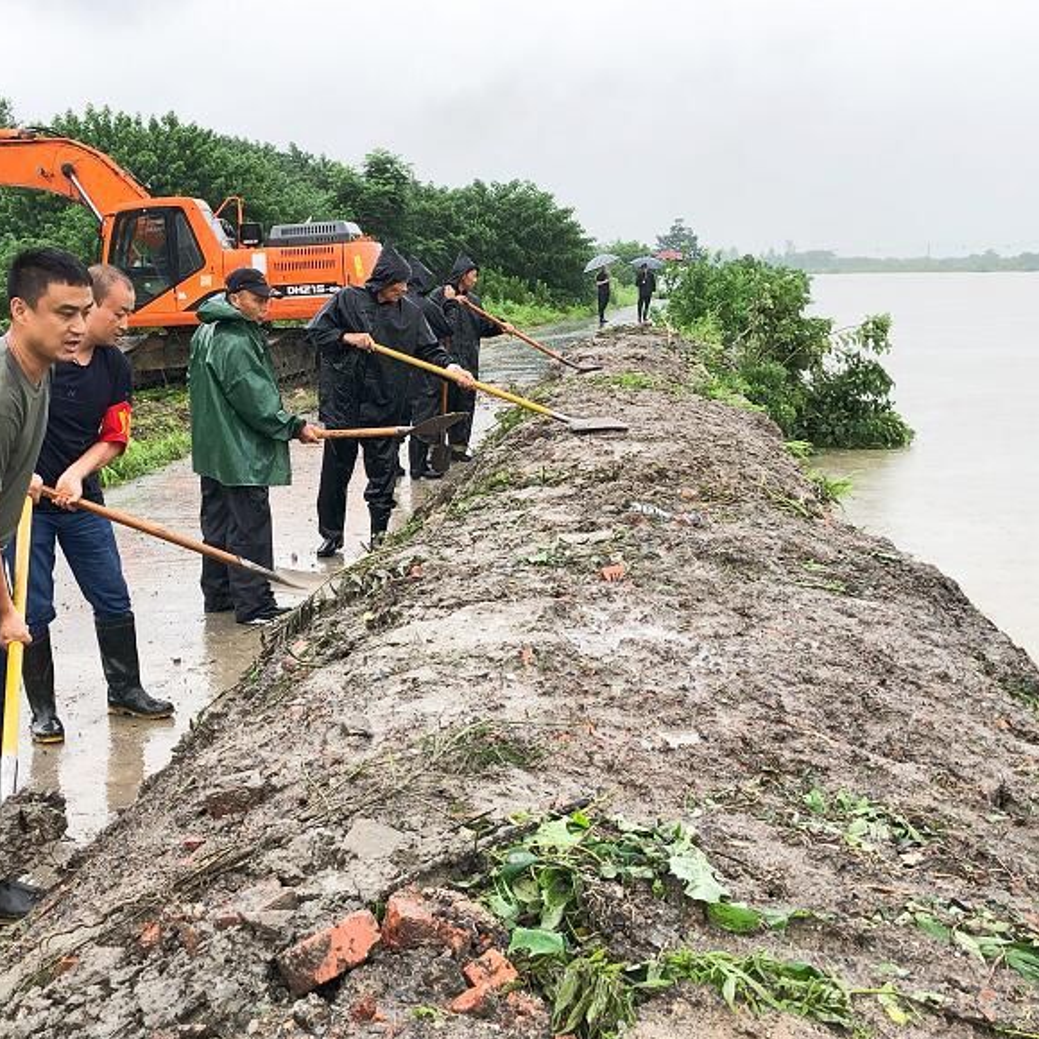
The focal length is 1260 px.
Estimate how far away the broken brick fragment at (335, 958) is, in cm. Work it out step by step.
Edge pixels: (282, 980), (379, 925)
True size ≈ 20.3 cm
Size in pixels = √((379 - 282)² + (980 - 925)²) = 112 px
Depth = focal length · true size / size in pixels = 1260 · 20.3 / 112 = 228.4 cm
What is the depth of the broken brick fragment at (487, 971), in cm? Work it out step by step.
Edge pixels: (463, 972), (518, 972)
True size ≈ 9.7 cm
Size in pixels = 518 - 463 = 55 px
Depth = focal length · true size / size in pixels = 1260 · 9.7 / 55 = 222.2 cm
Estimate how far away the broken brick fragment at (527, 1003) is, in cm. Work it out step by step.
Edge pixels: (505, 993), (545, 1015)
True size ≈ 7.9 cm
Size in pixels = √((545 - 505)² + (1015 - 993)²) = 46 px
Depth = focal length · true size / size in pixels = 1260 · 7.9 / 46 = 216.4 cm
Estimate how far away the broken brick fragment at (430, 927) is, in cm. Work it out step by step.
Edge pixels: (381, 931), (469, 936)
True size ≈ 16.2 cm
Size in pixels = √((469 - 381)² + (936 - 931)²) = 88 px
Depth = focal length · true size / size in pixels = 1260 · 16.2 / 88 = 232.0 cm
